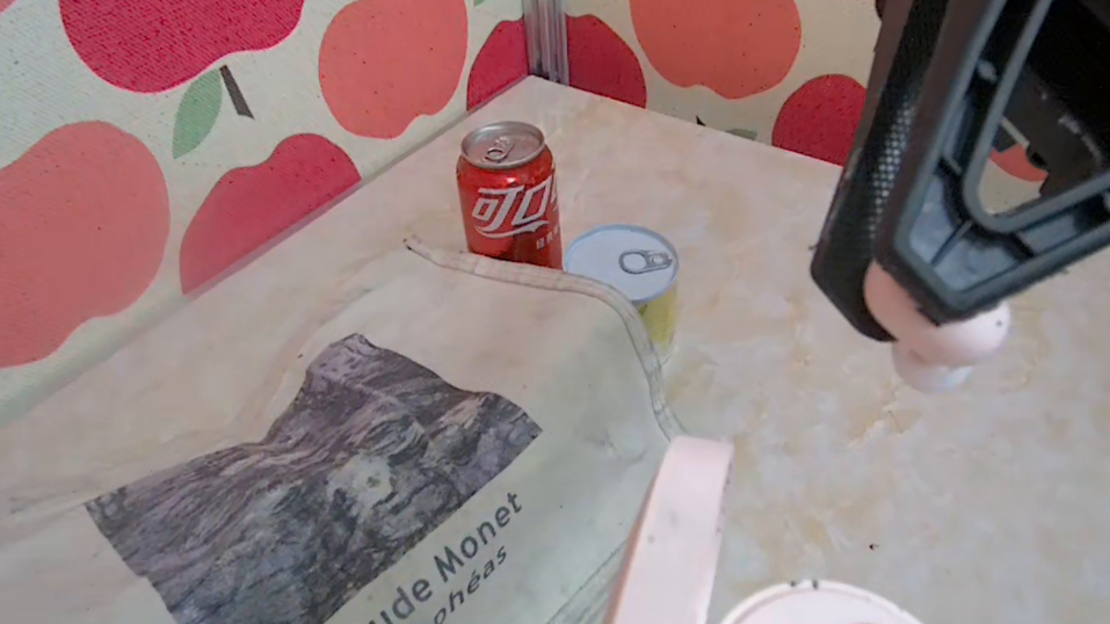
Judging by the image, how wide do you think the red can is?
6.1 cm.
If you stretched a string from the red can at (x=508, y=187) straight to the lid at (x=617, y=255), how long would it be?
8.1 cm.
